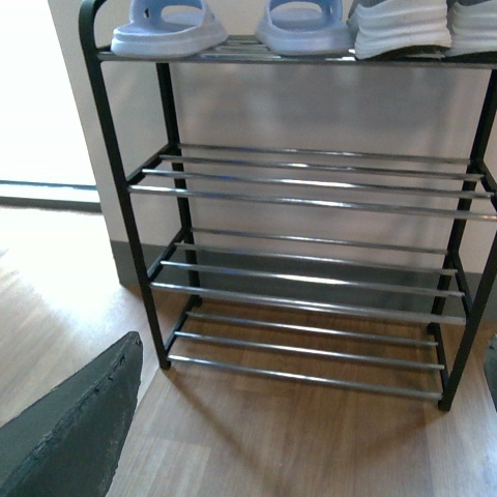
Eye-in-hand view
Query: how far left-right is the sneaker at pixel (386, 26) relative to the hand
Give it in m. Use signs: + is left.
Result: -0.088
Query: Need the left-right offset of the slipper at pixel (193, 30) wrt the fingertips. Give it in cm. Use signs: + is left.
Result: 10.2
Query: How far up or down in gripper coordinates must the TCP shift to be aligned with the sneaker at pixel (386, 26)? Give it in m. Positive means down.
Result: -0.062
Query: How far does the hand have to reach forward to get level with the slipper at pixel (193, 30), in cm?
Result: 42.3
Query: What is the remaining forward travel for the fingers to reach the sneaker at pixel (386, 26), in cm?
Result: 35.0
